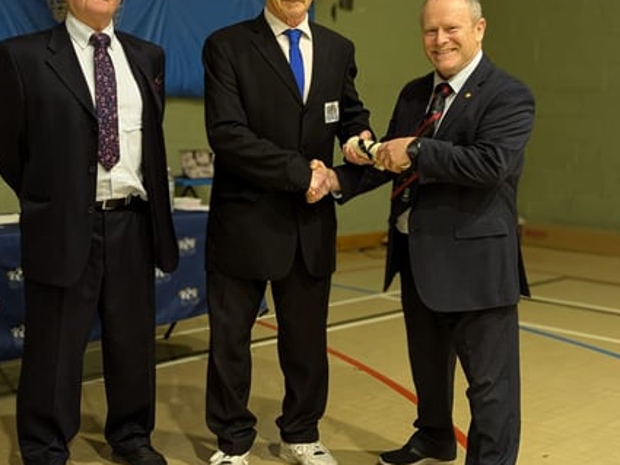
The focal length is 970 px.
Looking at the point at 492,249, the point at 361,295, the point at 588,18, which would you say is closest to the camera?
the point at 492,249

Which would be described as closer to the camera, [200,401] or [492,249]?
[492,249]

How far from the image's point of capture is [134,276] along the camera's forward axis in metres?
3.14

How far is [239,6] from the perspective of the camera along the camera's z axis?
716 centimetres

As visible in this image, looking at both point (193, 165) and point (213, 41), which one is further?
point (193, 165)

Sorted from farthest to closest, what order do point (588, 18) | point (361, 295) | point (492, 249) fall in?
point (588, 18) > point (361, 295) > point (492, 249)

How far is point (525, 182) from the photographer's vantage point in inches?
357

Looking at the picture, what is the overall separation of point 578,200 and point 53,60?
258 inches

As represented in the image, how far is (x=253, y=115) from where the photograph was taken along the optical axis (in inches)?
118

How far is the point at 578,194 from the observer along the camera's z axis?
8681 millimetres

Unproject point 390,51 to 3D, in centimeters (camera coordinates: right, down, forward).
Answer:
(71, -160, 860)

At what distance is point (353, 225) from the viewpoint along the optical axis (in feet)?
27.8

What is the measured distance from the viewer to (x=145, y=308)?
320 cm

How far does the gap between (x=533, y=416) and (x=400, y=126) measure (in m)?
1.46

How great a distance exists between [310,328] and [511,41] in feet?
21.4

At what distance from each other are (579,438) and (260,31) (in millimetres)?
1883

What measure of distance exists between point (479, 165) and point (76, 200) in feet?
3.96

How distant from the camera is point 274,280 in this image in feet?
9.98

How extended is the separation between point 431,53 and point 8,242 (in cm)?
189

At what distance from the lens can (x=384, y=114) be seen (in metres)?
8.63

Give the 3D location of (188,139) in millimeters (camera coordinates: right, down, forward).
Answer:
(-893, -689, 7163)

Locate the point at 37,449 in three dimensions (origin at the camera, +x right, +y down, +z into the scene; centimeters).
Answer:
(-85, 68, 305)

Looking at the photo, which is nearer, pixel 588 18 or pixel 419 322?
pixel 419 322
